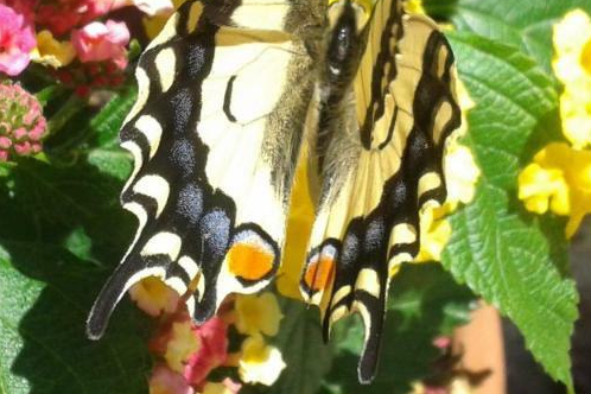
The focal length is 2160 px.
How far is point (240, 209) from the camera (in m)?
0.229
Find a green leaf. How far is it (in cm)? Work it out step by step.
Position in the image: (494, 210)
Opposite edges: (485, 39), (569, 389)
Size in the image = sqrt((569 - 485)**2 + (389 - 39)**2) = 360 px
Real size ~ 3.9 cm
Depth = focal length * real size / size in the image = 2160 * 3.9 / 360 = 23.4 cm
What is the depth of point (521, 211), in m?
0.235
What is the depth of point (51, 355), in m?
0.226
